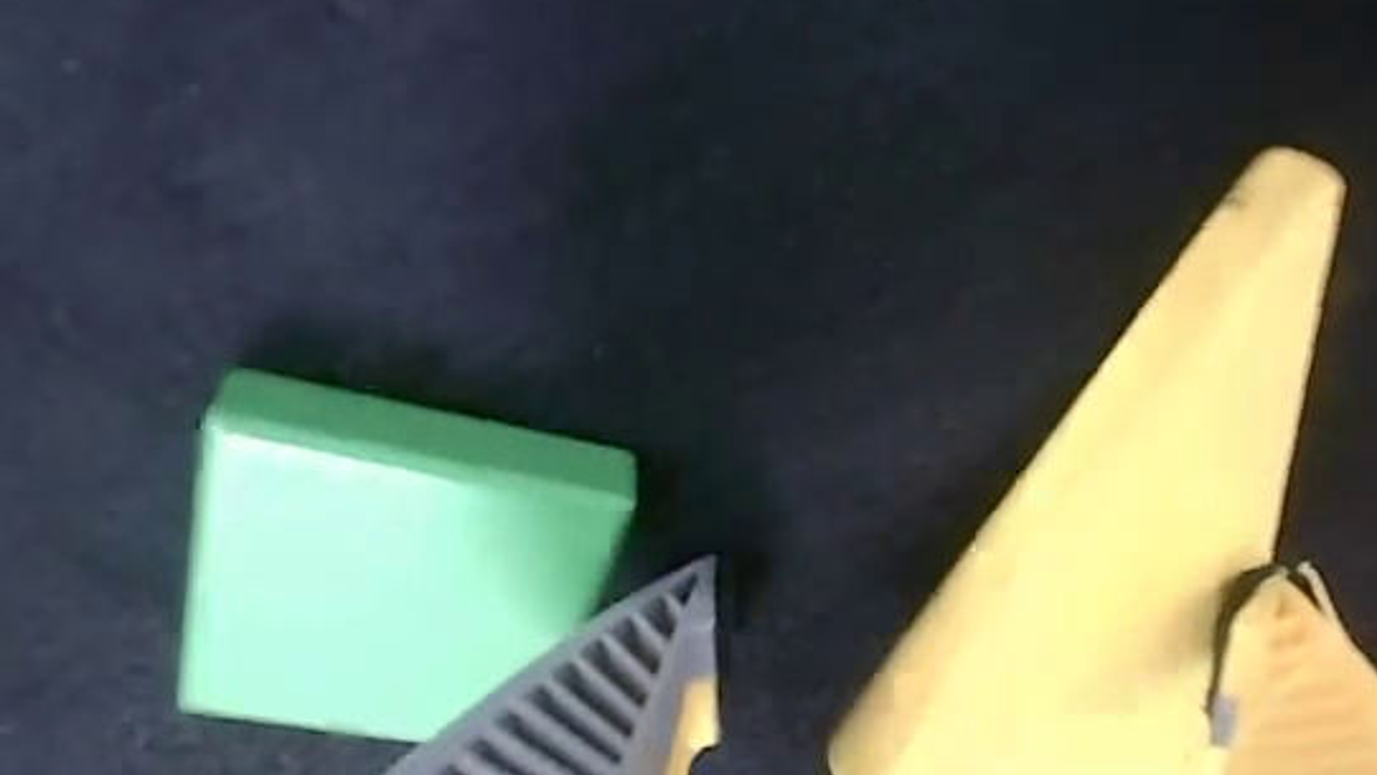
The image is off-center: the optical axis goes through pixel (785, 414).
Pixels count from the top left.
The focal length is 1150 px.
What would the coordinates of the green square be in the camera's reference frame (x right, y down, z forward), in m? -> -0.036, 0.013, 0.106
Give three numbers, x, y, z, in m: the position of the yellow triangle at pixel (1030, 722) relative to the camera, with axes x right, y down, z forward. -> 0.029, 0.037, 0.139
